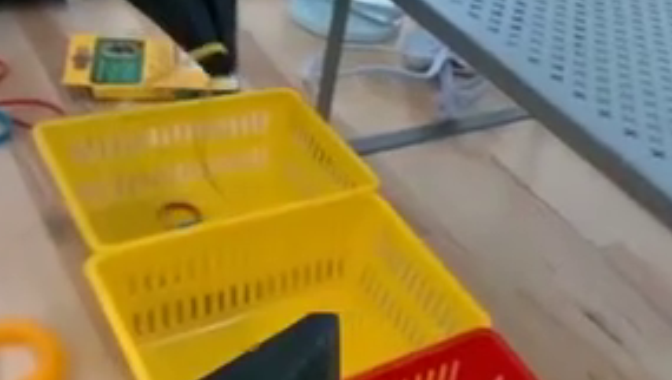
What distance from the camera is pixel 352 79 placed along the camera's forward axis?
0.638 m

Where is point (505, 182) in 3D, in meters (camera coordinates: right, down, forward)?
(0.124, -0.005, 0.548)

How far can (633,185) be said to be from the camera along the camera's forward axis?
0.296 meters

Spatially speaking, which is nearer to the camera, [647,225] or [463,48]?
[463,48]

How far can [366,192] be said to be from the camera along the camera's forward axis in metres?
0.417

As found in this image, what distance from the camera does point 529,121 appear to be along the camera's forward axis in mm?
622

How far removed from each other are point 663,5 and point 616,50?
92 millimetres

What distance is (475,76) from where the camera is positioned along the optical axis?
63.4 centimetres

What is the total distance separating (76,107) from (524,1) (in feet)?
1.013

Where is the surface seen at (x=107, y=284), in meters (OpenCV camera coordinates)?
(-0.100, 0.042, 0.359)

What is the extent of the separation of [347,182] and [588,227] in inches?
7.26

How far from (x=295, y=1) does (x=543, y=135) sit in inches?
10.32

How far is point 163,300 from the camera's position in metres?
0.383

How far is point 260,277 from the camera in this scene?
40.8 centimetres

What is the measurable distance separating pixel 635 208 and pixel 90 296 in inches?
14.54

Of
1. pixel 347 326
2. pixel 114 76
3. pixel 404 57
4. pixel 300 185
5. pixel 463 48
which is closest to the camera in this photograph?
pixel 463 48

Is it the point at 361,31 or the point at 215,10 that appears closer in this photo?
the point at 215,10

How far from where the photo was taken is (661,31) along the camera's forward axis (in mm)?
416

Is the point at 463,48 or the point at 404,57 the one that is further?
the point at 404,57

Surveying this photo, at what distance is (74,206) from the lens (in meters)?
0.379

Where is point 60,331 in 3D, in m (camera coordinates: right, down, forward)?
(-0.132, 0.069, 0.394)

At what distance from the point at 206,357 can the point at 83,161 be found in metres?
0.137

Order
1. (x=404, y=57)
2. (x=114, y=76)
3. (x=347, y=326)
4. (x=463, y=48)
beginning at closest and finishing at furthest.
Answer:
(x=463, y=48), (x=347, y=326), (x=114, y=76), (x=404, y=57)
